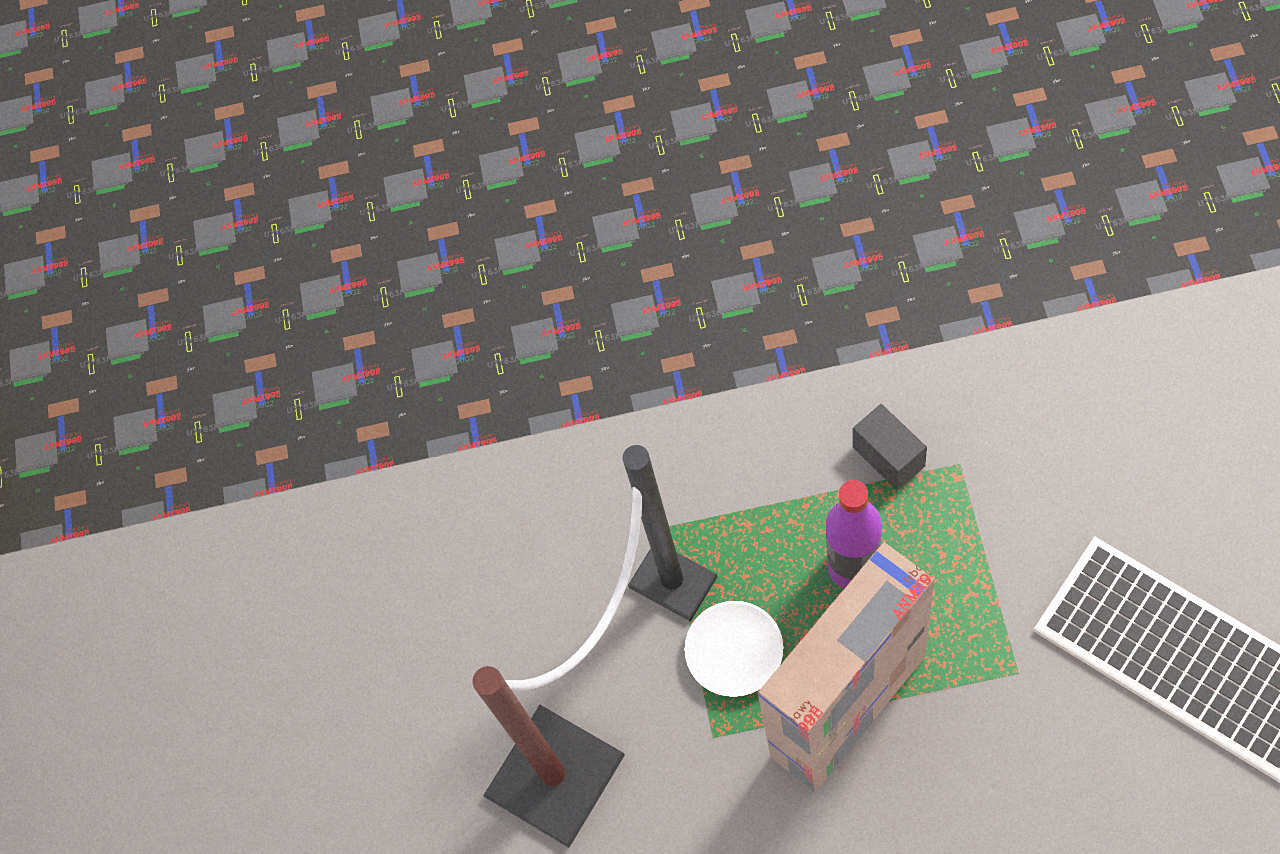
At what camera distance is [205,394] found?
3206 millimetres

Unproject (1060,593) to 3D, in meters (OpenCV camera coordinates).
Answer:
(0.469, 0.186, 2.042)

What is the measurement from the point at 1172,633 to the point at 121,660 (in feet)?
3.940

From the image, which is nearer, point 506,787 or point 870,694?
point 870,694

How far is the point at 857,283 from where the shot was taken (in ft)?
10.337

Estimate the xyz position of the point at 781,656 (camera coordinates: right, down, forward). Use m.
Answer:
(0.158, 0.256, 2.041)

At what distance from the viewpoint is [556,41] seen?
3414 mm

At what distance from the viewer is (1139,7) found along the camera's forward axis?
10.841 ft

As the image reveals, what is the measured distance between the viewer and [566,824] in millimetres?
2000

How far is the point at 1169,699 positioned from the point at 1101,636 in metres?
0.098

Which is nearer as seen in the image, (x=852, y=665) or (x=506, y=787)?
(x=852, y=665)

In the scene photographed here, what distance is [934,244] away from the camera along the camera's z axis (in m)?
3.164

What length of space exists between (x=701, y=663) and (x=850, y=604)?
0.319m

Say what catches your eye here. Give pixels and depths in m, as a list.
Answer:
- keyboard [1171,652]: 2.000 m
- box [889,446]: 2.082 m

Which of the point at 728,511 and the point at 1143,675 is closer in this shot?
the point at 1143,675

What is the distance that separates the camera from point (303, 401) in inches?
125.17

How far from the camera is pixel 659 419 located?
7.196 feet

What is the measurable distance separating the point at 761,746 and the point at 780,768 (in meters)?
0.032
